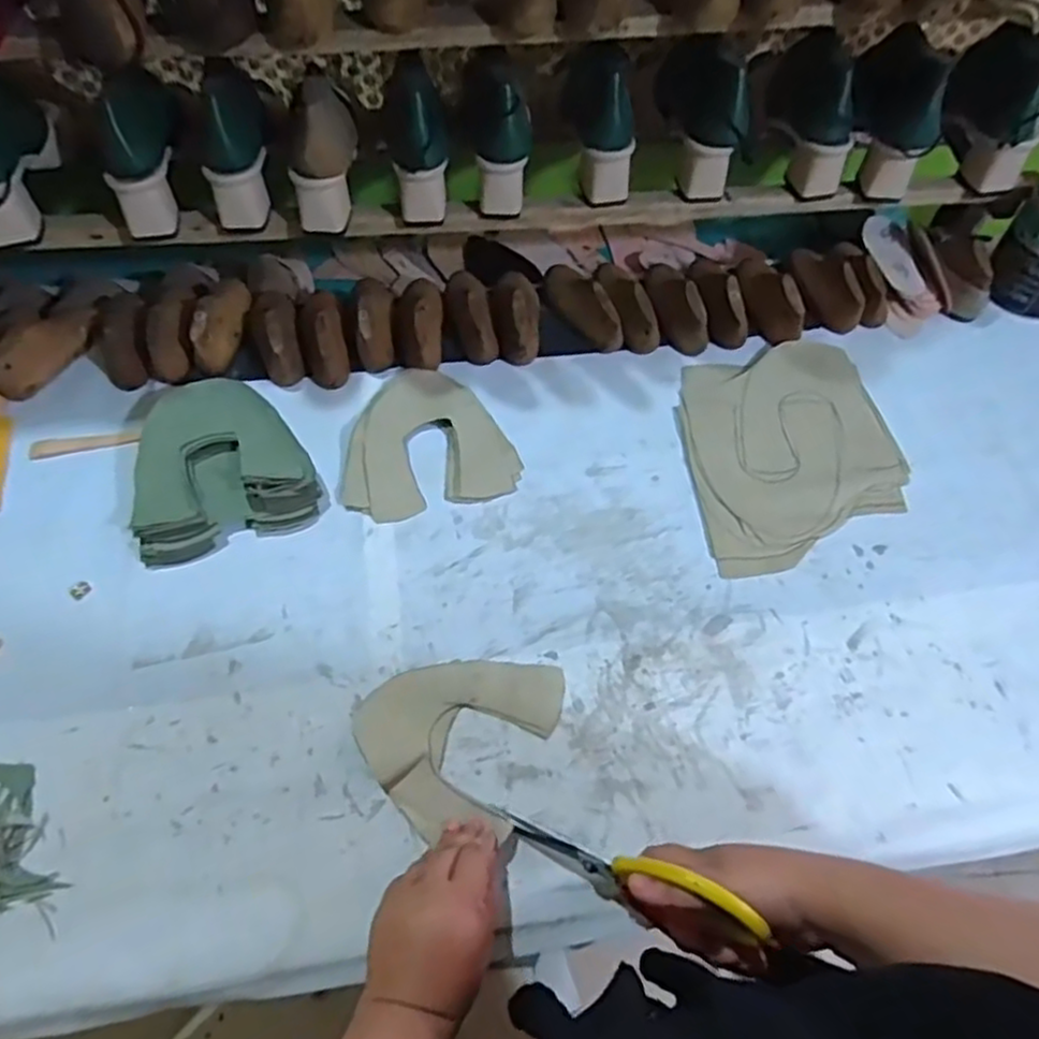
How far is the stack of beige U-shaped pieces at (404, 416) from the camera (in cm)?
76.9
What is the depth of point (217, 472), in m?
0.705
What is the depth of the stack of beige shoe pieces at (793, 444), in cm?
77.2
